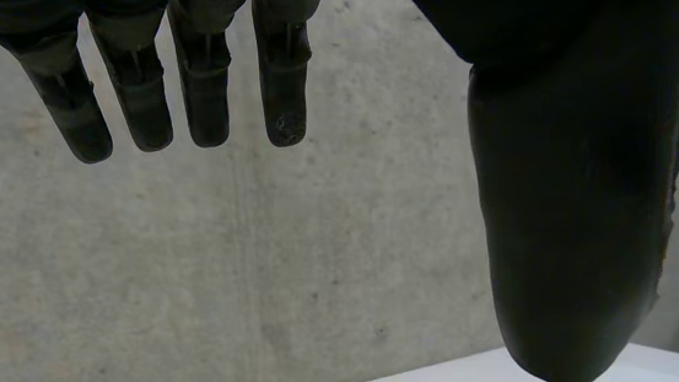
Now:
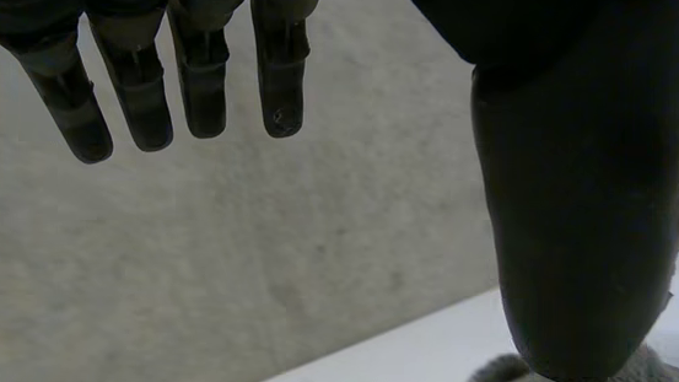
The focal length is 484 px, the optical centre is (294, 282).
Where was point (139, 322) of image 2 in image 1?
[135, 341]
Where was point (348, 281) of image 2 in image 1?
[335, 330]
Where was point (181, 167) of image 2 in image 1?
[197, 205]
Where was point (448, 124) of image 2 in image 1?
[450, 197]
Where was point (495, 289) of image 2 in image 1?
[473, 356]
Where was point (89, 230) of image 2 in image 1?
[103, 250]
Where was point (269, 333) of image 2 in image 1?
[254, 368]
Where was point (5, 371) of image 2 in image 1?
[3, 370]
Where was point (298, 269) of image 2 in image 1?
[291, 312]
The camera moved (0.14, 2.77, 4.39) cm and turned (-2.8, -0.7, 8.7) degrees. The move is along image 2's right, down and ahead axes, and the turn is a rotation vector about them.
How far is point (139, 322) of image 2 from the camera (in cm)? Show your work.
Match in image 1: (135, 341)
Lens distortion: small
Corrected for the turn = (135, 341) rotated by (2.8, 0.7, -8.7) degrees = (151, 340)
Shift in y = 340 - 322 = 18 px
Pixels from centre = 340 - 282 = 58 px
Depth = (focal length * move down - pixels from centre * move ahead) / shift = (484 * 2.77 - 58 * 4.39) / 18 = (1340.68 - 254.62) / 18 = 1086.06 / 18 = 60.3 cm
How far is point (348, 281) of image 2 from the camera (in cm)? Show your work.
Match in image 1: (335, 330)
Lens distortion: small
Corrected for the turn = (335, 330) rotated by (2.8, 0.7, -8.7) degrees = (346, 299)
Shift in y = 299 - 281 = 18 px
Pixels from centre = 299 - 282 = 17 px
Depth = (focal length * move down - pixels from centre * move ahead) / shift = (484 * 2.77 - 17 * 4.39) / 18 = (1340.68 - 74.63) / 18 = 1266.05 / 18 = 70.3 cm
